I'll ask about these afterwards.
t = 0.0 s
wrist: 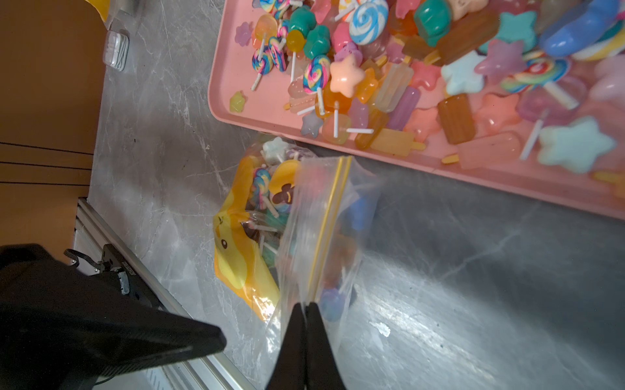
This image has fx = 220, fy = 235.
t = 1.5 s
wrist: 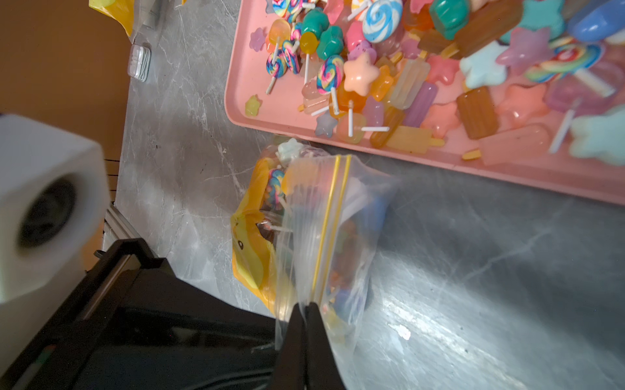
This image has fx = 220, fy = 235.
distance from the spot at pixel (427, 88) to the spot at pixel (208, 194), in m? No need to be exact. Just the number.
0.27
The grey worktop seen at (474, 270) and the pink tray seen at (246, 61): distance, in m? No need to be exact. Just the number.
0.27
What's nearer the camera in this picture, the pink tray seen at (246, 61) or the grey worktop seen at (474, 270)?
grey worktop
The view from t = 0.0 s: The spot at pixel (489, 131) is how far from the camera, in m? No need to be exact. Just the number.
0.12
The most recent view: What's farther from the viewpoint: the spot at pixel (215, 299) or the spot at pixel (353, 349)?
spot at pixel (353, 349)
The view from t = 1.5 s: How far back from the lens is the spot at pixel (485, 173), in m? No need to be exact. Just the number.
0.12
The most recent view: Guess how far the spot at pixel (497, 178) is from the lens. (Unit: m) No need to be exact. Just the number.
0.11
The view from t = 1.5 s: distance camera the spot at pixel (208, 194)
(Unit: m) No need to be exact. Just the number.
0.29
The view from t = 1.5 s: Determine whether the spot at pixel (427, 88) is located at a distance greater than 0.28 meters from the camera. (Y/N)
N
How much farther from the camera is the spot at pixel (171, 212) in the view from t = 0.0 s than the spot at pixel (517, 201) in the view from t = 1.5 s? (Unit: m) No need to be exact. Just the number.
0.19
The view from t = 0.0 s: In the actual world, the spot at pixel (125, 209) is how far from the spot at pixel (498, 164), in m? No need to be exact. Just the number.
0.50
